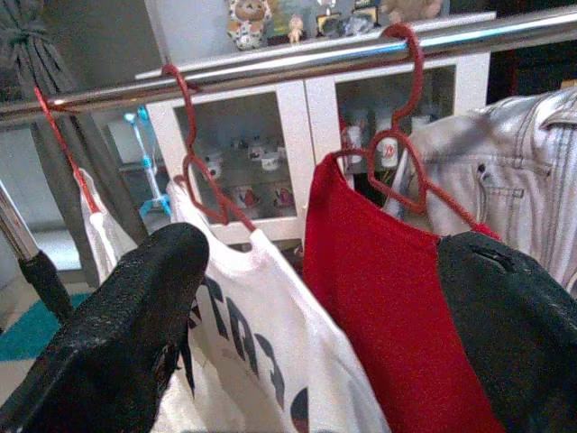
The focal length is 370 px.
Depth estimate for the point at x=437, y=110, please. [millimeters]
The point at x=437, y=110 appears at a camera distance of 863 mm.
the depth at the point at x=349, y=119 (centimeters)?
From where the picture was taken, the point at x=349, y=119 is about 90.5 cm away.
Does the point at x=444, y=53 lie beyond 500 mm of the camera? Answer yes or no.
No.
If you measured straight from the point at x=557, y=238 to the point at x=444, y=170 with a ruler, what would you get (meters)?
Going straight from the point at x=557, y=238 to the point at x=444, y=170 covers 0.133 m.
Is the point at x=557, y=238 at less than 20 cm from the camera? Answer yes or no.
No.
